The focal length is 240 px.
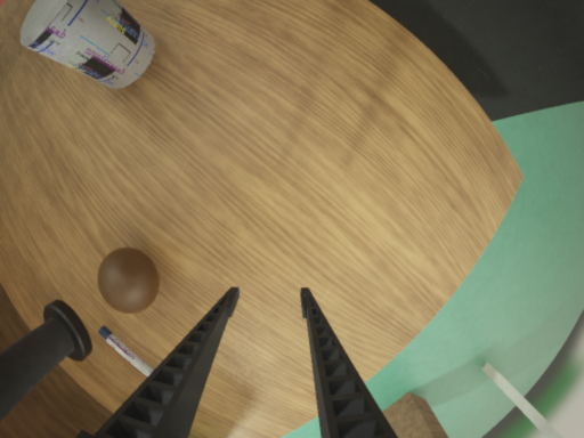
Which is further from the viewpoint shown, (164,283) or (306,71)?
(164,283)

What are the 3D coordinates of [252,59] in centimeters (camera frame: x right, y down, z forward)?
(-3.3, -13.4, 16.8)

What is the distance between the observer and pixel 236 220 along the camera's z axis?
0.614ft

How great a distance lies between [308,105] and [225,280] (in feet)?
0.526

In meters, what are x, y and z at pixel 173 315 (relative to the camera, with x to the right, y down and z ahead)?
(-0.114, 0.093, 0.198)

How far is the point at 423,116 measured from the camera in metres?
0.178

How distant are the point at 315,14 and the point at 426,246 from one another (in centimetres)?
24.0

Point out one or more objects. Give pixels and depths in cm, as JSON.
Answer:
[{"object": "marker", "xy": [126, 351], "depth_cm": 19.4}, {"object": "can", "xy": [104, 51], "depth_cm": 10.6}, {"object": "ball", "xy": [128, 280], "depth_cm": 14.2}]

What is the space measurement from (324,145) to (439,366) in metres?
1.898

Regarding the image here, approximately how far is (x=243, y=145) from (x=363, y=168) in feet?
0.319

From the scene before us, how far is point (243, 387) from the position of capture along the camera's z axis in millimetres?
213

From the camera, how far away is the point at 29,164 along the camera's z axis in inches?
6.67

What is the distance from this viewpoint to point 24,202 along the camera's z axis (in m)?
0.176

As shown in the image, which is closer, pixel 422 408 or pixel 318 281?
pixel 318 281

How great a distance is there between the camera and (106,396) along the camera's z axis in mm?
221

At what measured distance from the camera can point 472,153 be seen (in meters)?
0.183

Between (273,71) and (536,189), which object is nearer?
(273,71)

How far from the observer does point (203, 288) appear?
195mm
